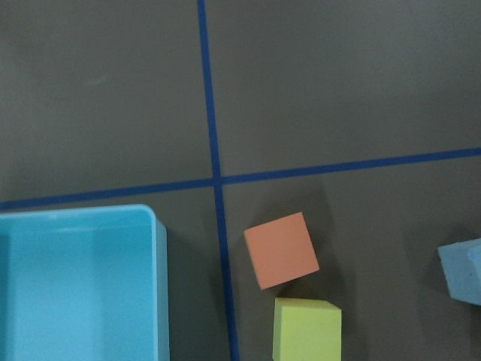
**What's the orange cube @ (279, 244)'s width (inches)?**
Around 2.5 in across.

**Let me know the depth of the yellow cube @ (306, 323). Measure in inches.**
Roughly 13.6 in from the viewpoint.

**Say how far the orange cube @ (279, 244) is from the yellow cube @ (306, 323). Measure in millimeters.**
Somewhere around 81 mm.

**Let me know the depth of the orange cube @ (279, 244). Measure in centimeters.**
The camera is 35.7 cm from the orange cube @ (279, 244).

